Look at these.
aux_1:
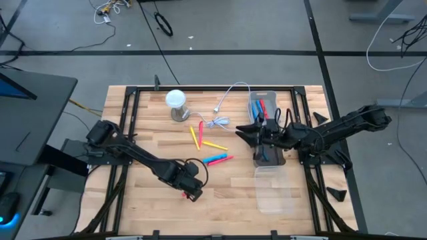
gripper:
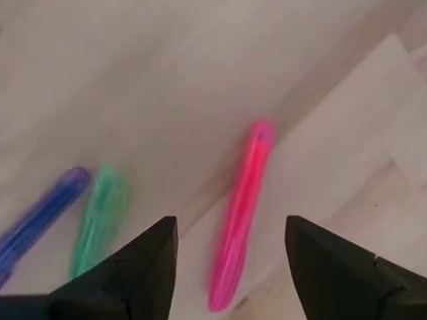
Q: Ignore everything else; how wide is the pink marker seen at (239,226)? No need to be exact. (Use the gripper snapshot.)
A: 1 cm.
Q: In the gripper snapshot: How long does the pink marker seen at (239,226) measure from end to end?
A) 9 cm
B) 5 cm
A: A) 9 cm
